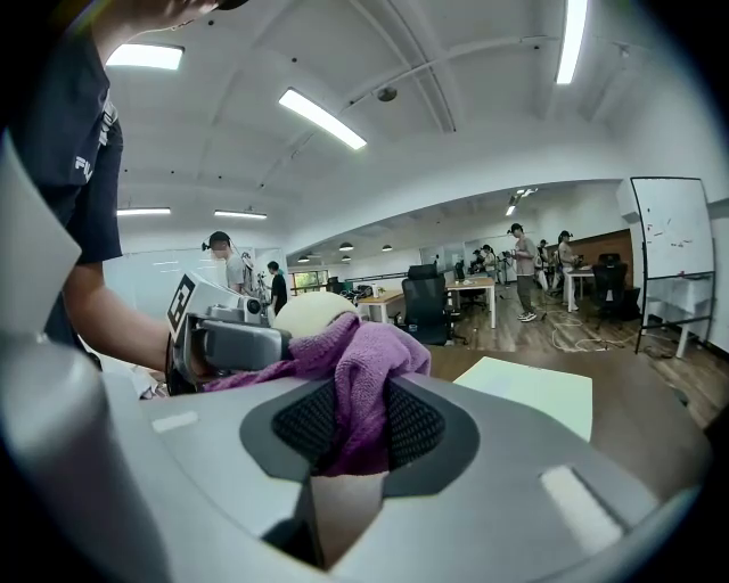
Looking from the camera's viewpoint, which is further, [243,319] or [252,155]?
[252,155]

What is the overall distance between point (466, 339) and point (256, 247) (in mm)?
5890

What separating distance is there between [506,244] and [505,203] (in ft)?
4.108

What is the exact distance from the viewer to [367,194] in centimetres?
332.2

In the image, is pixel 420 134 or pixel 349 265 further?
pixel 349 265

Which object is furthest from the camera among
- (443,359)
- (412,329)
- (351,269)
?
(351,269)

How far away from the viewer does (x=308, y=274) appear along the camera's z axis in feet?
19.183

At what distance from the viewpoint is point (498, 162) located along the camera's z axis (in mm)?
1902

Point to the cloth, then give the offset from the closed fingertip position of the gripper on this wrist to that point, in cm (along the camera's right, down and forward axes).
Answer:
(359, 377), offset (0.4, -0.4, -2.3)

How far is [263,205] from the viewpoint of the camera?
4456 mm

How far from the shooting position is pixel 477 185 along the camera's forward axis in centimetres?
215.9

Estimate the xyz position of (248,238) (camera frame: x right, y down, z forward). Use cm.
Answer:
(-358.8, -143.0, 465.2)

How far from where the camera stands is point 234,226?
14.136 ft

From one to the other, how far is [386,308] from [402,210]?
183.5 cm

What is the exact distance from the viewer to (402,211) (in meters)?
2.973

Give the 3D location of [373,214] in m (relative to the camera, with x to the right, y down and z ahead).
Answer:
(0.165, -1.427, 3.356)

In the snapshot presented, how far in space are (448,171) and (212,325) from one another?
3310 mm

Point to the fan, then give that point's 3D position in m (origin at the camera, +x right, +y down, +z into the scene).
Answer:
(309,313), at (-0.039, 0.020, 0.116)

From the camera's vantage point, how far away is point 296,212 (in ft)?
15.796
